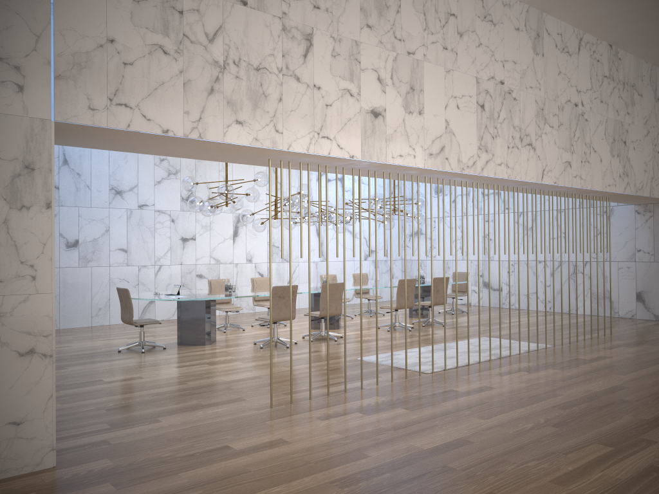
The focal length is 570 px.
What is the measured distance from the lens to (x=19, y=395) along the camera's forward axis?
397 centimetres

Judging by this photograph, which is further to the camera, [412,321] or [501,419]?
[412,321]

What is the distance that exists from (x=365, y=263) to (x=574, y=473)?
42.9ft

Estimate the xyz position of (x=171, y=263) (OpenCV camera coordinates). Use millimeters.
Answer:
(-3625, 377, 13096)

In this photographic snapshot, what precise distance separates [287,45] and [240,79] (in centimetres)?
67

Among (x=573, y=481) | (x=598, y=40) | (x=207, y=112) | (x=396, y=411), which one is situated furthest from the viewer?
(x=598, y=40)

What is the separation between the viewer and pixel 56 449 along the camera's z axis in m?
4.46

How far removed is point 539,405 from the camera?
5.61 meters

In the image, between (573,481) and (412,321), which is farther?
(412,321)

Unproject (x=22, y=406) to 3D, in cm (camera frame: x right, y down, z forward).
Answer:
(-214, 111, 398)

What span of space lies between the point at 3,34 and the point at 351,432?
3988mm

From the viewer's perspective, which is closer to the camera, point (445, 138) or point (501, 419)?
point (501, 419)

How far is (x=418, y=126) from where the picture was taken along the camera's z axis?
6.60 m

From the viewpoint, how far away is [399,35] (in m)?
6.41

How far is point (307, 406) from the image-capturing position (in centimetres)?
563

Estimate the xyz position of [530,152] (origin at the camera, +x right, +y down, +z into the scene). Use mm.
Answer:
(2845, -1343, 8073)

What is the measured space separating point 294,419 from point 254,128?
268 centimetres

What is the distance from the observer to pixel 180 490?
3678 mm

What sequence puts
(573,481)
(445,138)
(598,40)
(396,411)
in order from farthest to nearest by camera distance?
(598,40), (445,138), (396,411), (573,481)

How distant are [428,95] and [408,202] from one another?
36.2ft

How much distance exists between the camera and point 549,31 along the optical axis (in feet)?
27.7

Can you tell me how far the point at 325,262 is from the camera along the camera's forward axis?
1595 centimetres

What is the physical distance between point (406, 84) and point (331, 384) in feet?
11.6
